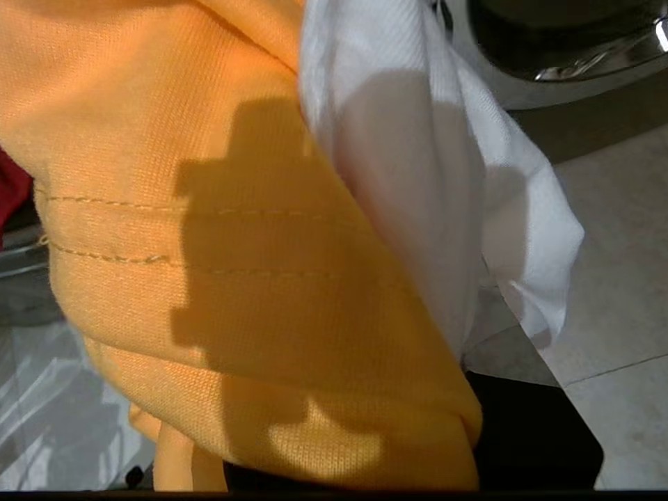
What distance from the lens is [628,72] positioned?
0.527 metres

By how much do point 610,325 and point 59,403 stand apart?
1059 mm

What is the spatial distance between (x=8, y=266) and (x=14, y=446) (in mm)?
485

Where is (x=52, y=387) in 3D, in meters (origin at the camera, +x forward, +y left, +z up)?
(0.907, 0.563, -0.274)

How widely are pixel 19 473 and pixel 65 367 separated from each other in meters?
0.212

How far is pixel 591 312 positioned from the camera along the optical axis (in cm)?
79.4

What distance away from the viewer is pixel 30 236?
61.3 cm

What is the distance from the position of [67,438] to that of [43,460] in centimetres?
6.2

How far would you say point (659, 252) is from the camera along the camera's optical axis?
0.799 meters

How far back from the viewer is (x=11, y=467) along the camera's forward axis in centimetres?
88.5

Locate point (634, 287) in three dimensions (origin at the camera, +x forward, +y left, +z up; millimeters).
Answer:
(792, -543, -67)

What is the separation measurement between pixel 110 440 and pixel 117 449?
0.075 ft

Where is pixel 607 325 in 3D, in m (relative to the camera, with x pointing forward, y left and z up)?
(0.786, -0.490, -0.135)

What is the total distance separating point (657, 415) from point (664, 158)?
0.473 meters

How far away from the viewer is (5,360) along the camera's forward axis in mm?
928

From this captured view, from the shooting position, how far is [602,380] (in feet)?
2.520

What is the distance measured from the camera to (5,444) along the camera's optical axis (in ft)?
2.939

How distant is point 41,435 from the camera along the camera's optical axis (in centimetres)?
89.1
